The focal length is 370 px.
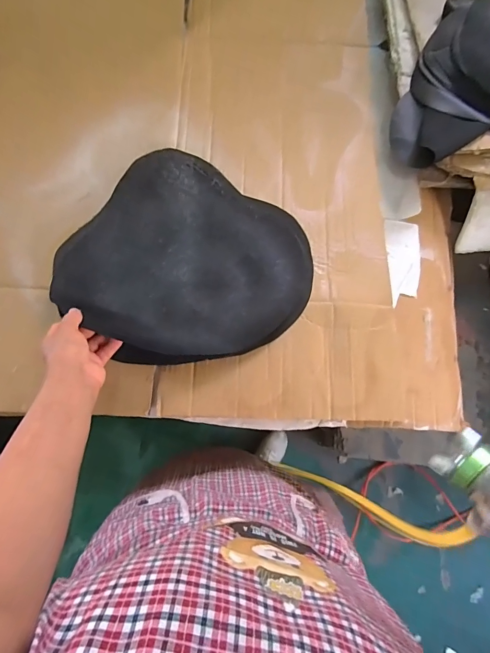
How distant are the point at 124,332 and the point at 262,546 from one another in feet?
1.132

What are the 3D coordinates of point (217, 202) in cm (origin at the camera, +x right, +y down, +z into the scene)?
(-4.4, -20.2, 60.9)

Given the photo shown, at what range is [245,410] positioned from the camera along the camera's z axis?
0.562 m

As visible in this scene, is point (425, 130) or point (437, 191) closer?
point (425, 130)

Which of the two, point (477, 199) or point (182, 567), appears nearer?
point (182, 567)

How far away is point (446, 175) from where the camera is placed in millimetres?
653

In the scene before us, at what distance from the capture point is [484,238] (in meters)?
0.704

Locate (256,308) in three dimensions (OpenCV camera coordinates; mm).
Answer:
(18, -28, 572)

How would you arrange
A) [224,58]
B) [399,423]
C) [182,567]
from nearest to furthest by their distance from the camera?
[182,567], [399,423], [224,58]

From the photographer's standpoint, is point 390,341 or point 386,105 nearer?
point 390,341

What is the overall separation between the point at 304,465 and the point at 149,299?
2.917 feet

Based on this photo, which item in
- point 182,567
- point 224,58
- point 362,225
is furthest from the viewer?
point 224,58

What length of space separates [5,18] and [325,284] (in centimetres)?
74.0

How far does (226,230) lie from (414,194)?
35.2cm

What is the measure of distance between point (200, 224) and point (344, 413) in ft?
1.220

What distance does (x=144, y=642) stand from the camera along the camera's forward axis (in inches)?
7.20

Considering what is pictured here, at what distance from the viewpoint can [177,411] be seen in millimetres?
554

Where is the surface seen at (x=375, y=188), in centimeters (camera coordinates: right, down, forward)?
(22.8, -24.1, 65.3)

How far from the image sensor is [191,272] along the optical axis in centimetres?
57.7

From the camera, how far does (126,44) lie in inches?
27.24

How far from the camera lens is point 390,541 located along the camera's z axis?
1.192 meters

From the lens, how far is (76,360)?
421 millimetres

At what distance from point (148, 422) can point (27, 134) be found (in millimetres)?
866
